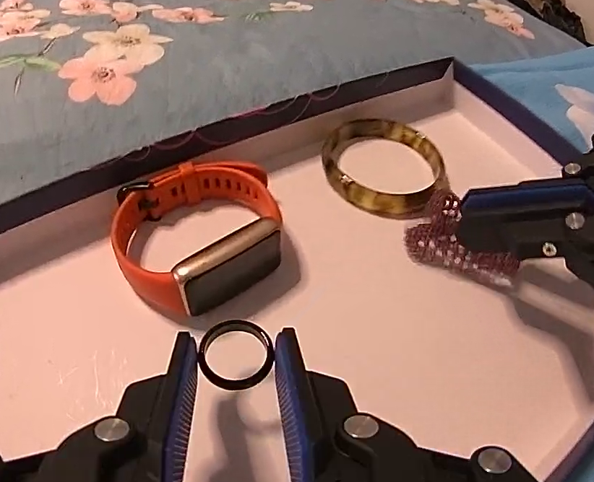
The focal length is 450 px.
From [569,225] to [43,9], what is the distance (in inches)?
25.62

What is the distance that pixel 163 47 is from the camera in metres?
0.40

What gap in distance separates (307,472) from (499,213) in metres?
0.12

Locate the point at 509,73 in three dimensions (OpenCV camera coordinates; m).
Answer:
(0.162, -0.121, 0.289)

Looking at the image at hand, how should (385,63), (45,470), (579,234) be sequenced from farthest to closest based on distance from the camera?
1. (385,63)
2. (579,234)
3. (45,470)

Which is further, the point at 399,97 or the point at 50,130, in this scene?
the point at 50,130

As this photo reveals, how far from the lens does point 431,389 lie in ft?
0.48

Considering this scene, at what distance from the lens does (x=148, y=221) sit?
0.604 ft

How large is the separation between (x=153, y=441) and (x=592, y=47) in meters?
0.54

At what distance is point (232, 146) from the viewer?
0.634ft

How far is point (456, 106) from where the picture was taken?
0.26 m

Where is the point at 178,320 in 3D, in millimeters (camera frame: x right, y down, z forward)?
(-42, 29, 156)

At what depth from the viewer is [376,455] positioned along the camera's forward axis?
7.3 centimetres

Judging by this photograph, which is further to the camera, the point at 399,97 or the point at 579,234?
the point at 399,97

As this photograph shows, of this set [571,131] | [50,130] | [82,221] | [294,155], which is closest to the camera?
[82,221]

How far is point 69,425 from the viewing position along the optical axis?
12.6 cm

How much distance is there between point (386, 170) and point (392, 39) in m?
0.35

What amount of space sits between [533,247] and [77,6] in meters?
0.64

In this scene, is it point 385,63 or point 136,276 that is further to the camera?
point 385,63

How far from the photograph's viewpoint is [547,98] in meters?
0.28

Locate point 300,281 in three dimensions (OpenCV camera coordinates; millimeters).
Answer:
(1, 15, 172)

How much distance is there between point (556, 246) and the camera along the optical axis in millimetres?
131
